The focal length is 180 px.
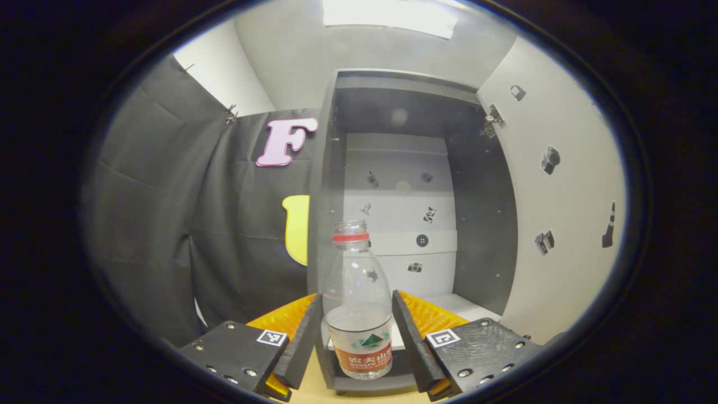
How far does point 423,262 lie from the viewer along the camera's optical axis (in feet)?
1.649

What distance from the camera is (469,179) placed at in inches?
17.71

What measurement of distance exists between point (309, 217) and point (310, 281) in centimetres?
9.8

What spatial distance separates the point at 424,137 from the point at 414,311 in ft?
2.188

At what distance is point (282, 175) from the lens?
0.768 meters

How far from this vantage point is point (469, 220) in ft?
1.467

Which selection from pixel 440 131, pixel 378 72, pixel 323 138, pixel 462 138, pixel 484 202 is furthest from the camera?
pixel 440 131

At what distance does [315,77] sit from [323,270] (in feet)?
7.992

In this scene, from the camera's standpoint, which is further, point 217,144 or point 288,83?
point 288,83

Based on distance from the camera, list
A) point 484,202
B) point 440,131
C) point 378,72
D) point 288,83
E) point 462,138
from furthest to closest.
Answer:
point 288,83 > point 440,131 > point 462,138 > point 484,202 > point 378,72

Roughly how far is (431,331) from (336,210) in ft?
1.143

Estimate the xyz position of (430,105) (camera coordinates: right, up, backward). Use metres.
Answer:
(0.191, 0.294, -0.377)

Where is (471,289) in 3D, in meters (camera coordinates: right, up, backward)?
(0.318, -0.271, -0.375)

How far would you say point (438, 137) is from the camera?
23.34 inches

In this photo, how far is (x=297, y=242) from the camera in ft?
2.196

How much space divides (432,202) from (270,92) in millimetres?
2668

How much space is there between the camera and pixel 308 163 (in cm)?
80.1

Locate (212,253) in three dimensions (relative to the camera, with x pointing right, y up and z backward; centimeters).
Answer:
(-69.5, -26.8, -61.7)

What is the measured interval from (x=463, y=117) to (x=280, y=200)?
77.4 cm

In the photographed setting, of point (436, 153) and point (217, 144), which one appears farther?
point (217, 144)

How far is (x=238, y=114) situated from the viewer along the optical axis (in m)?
0.917

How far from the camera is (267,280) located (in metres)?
0.629

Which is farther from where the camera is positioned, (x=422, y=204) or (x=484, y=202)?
(x=422, y=204)
